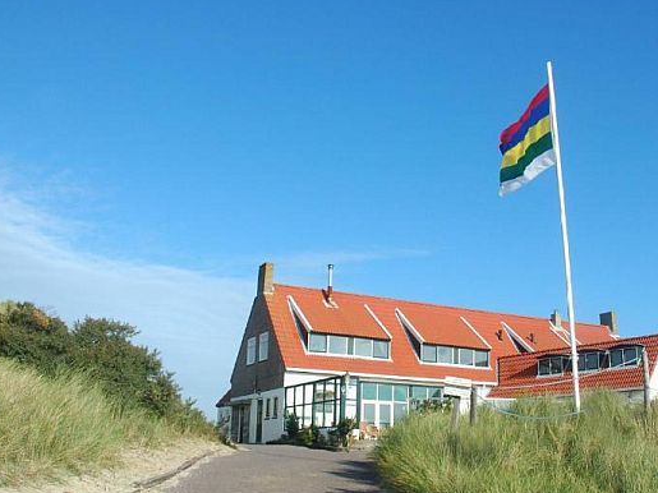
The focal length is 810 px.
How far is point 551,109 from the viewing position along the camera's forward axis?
1483 centimetres

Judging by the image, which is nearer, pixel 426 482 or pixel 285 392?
pixel 426 482

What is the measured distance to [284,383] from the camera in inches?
1475

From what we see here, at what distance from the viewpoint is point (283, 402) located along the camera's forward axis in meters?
36.8

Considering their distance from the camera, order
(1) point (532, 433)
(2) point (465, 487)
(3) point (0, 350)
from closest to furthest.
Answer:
(2) point (465, 487), (1) point (532, 433), (3) point (0, 350)

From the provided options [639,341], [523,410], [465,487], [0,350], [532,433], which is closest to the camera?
[465,487]

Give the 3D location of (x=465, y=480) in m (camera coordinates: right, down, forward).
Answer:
(1.57, 2.68, 9.22)

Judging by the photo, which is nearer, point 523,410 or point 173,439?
point 523,410

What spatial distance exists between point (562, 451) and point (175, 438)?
992 centimetres

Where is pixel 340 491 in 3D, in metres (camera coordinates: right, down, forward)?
(0.18, 3.71, 12.35)

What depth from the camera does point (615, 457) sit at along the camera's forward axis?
9135mm

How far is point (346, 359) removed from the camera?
39834 millimetres

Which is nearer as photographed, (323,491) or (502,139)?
(323,491)

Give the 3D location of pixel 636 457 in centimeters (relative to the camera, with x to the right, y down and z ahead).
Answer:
(341, 235, 880)

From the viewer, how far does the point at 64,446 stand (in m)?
10.8

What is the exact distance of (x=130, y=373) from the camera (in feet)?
58.3

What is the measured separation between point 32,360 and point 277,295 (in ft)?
85.9

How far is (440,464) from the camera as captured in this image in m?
10.6

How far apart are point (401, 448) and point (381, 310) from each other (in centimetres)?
3149

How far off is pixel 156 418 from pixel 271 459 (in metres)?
2.68

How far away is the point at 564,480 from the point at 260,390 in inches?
1300

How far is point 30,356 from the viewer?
16.0m

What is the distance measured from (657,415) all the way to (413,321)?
3283 centimetres
